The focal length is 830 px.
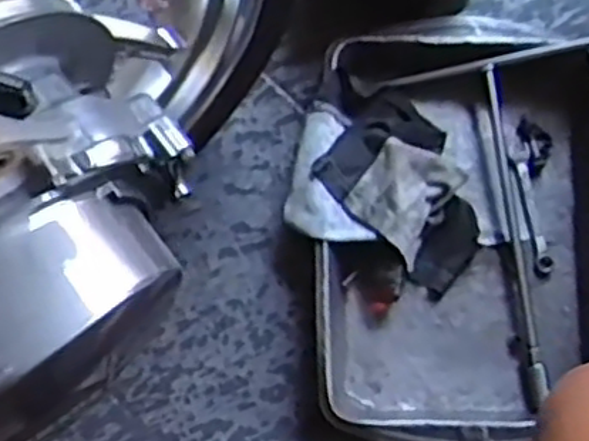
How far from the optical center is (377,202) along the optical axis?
683 millimetres

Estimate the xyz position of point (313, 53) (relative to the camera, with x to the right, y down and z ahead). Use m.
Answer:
(0.018, -0.149, 0.751)

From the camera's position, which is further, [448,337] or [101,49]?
[448,337]

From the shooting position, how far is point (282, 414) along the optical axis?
0.691 meters

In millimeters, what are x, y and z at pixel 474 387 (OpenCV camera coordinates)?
(153, 142, 691)

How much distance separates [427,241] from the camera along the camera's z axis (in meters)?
0.699

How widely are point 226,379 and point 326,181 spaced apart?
18.8 centimetres

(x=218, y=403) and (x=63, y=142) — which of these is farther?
(x=218, y=403)

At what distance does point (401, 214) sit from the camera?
0.680 meters

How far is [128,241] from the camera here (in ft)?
1.496

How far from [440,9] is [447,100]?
9.0cm

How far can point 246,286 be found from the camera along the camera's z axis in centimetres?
72.1

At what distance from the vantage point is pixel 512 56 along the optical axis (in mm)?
739

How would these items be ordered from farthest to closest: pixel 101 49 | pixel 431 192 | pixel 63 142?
pixel 431 192 > pixel 101 49 > pixel 63 142

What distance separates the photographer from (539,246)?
708mm

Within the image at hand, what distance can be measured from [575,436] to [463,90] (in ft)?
1.667

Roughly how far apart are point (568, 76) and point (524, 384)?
10.78 inches

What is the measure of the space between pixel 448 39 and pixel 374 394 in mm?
310

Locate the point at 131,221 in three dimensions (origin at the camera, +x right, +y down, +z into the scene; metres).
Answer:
(-0.089, 0.001, 0.461)

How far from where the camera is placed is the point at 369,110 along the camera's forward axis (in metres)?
0.720

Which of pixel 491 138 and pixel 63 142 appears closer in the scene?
pixel 63 142

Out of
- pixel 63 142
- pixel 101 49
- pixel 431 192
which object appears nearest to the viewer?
pixel 63 142

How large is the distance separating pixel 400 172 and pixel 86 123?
31.0 cm
